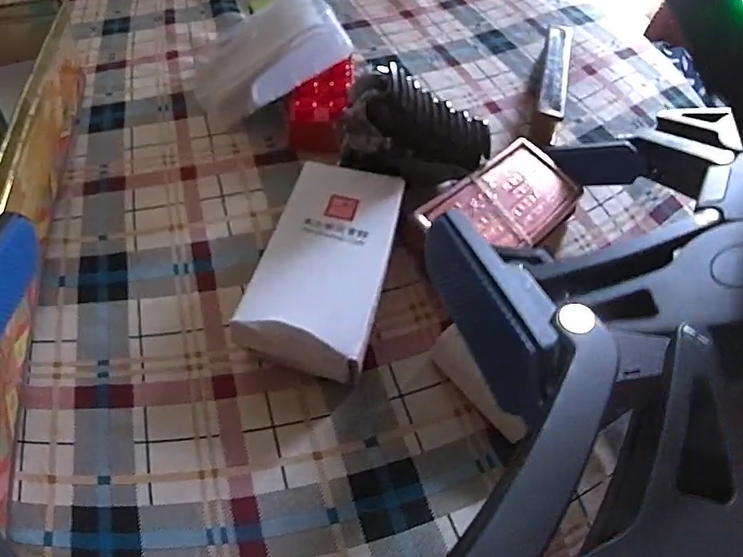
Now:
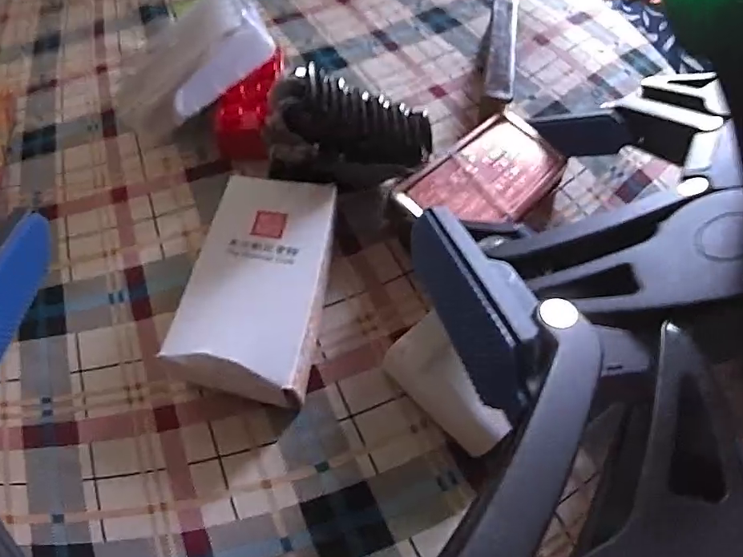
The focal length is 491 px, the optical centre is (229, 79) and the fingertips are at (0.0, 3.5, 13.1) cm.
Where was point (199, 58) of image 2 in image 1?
[279, 51]
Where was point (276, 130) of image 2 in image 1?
[357, 120]
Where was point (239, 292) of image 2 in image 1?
[311, 267]
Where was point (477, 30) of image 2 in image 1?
[531, 55]
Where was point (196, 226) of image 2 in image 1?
[263, 208]
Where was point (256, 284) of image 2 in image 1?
[327, 261]
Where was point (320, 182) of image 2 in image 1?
[389, 174]
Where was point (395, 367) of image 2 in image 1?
[441, 355]
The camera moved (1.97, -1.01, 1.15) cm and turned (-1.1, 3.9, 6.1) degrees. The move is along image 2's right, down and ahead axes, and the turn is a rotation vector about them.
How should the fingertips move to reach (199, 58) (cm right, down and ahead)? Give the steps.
Match in image 1: (279, 51)
Lens distortion: small
Without the rotation = (279, 51) rotated by (1.1, -3.9, -6.1) degrees = (242, 38)
Disparity in x = 242 - 199 = 43 px
Pixels from centre = 242 - 229 = 13 px
Depth = (focal length * move right - pixels from centre * move ahead) / disparity = (491 * 1.97 - 13 * 1.15) / 43 = (967.27 - 14.95) / 43 = 952.32 / 43 = 22.1 cm
Right of the camera = (x - centre x) * depth / focal length = (199 - 229) * 22.1 / 491 = -1.4 cm
Down from the camera = (y - centre y) * depth / focal length = (58 - 79) * 22.1 / 491 = -0.9 cm
From the fingertips = (right, down, depth) - fingertips = (-1.4, -0.9, 22.1) - (0.0, 3.5, 13.1) = (-1.4, -4.4, 9.0) cm
Between the fingers? no
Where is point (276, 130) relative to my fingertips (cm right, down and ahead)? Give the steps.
Match in image 1: (357, 120)
Lens distortion: small
Without the rotation = (357, 120) rotated by (1.1, -3.9, -6.1) degrees = (325, 98)
Disparity in x = 325 - 276 = 49 px
Pixels from centre = 325 - 229 = 96 px
Depth = (focal length * move right - pixels from centre * move ahead) / disparity = (491 * 1.97 - 96 * 1.15) / 49 = (967.27 - 110.4) / 49 = 856.87 / 49 = 17.5 cm
Right of the camera = (x - centre x) * depth / focal length = (276 - 229) * 17.5 / 491 = 1.7 cm
Down from the camera = (y - centre y) * depth / focal length = (130 - 79) * 17.5 / 491 = 1.8 cm
From the fingertips = (right, down, depth) - fingertips = (1.7, 1.8, 17.5) - (0.0, 3.5, 13.1) = (1.7, -1.7, 4.4) cm
Between the fingers? no
